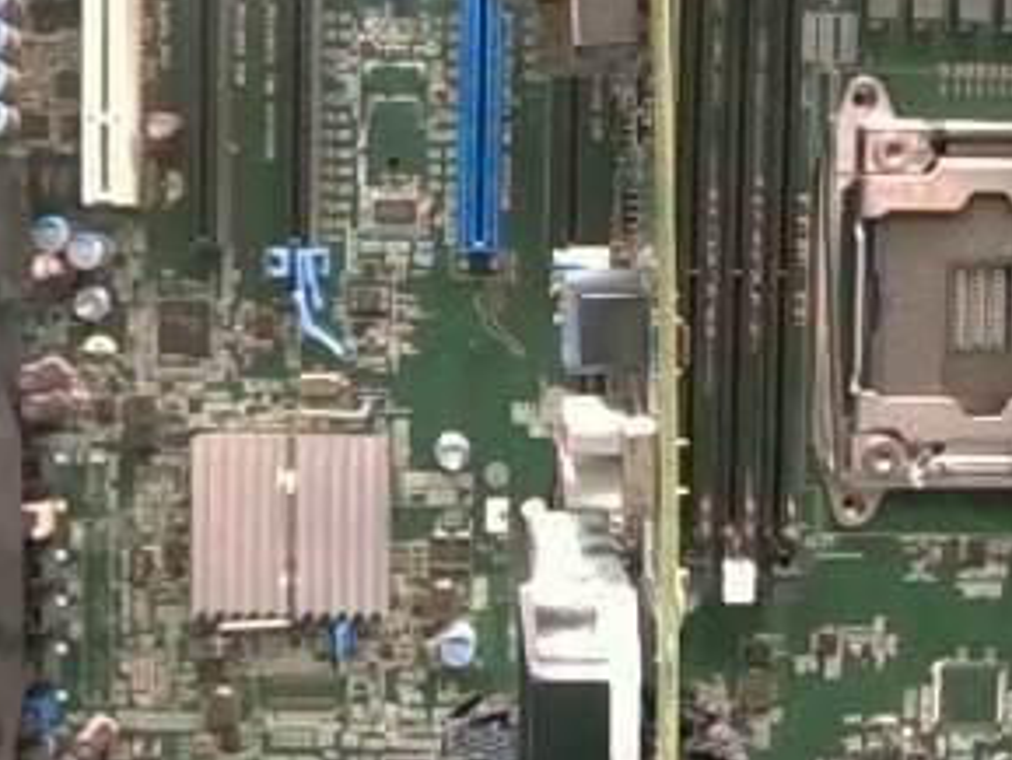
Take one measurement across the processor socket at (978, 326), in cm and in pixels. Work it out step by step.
Actual size ≈ 8.4 cm
Edges: (978, 124), (978, 488)
Size in the image = 488 - 124 = 364 px
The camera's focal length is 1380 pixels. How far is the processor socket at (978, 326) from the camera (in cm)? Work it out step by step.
Depth = focal length * actual size / size in the image = 1380 * 8.4 / 364 = 31.8 cm
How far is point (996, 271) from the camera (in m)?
0.316
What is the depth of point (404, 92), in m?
0.313
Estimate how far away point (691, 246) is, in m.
0.314
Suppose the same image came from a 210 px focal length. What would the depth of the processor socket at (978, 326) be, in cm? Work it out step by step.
Depth = focal length * actual size / size in the image = 210 * 8.4 / 364 = 4.8 cm
